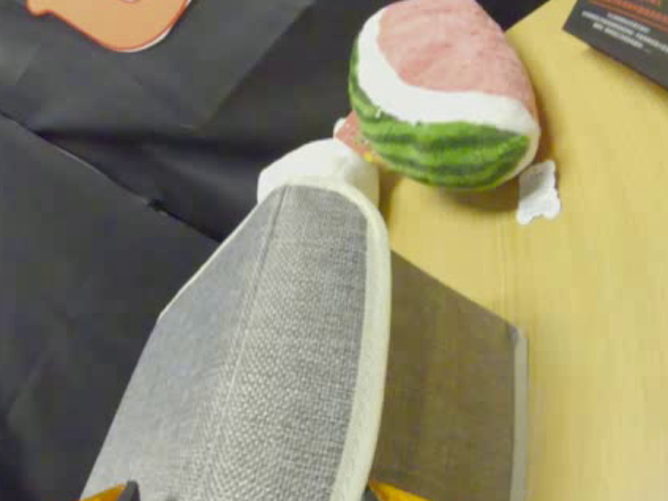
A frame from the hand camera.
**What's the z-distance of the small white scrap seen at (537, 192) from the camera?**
about 0.399 meters

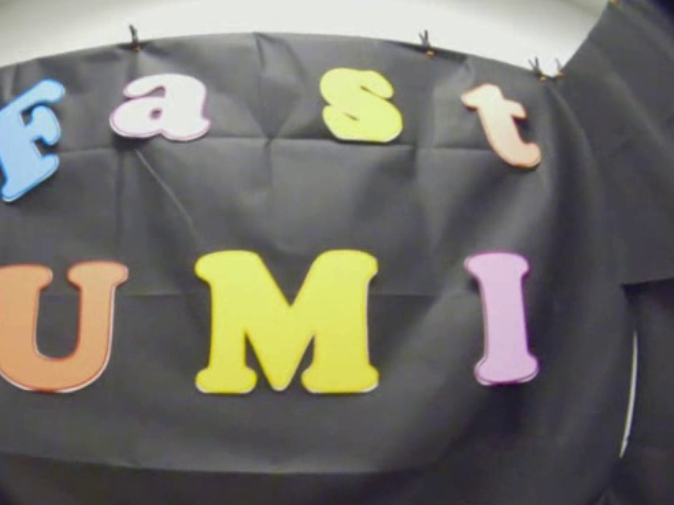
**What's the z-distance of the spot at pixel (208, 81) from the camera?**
about 1.011 meters

